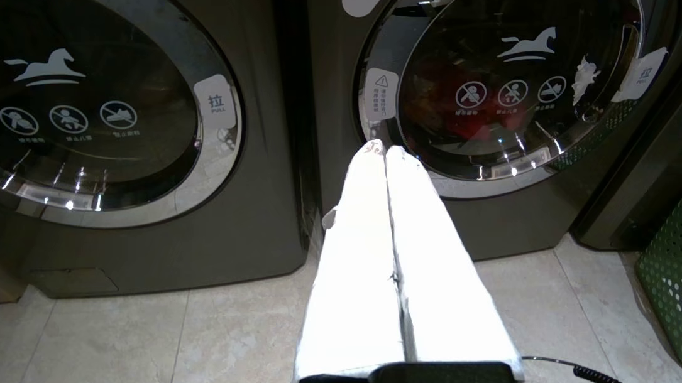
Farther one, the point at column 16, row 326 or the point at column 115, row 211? The point at column 16, row 326
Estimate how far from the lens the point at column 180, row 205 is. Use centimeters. 81.9 cm
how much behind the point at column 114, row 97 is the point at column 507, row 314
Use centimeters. 38.3 cm
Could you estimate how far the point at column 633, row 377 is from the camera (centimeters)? 92.2 cm
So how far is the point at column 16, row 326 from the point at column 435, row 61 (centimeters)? 116.6 cm
